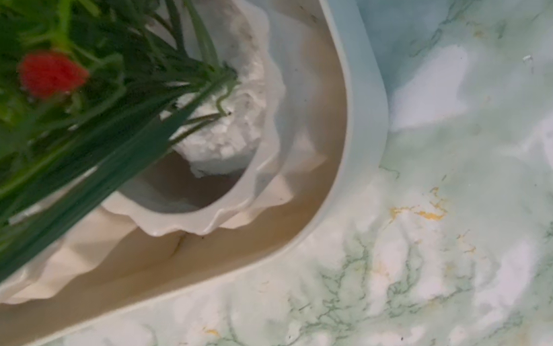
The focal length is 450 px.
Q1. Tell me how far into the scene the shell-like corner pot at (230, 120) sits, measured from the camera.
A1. approx. 170 millimetres

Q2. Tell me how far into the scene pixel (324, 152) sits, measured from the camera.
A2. approx. 160 millimetres

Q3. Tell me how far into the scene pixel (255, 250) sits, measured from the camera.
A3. approx. 160 millimetres

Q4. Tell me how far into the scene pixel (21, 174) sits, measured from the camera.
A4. approx. 108 millimetres

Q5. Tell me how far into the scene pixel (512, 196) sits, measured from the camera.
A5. approx. 185 millimetres

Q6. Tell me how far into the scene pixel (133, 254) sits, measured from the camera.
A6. approx. 213 millimetres

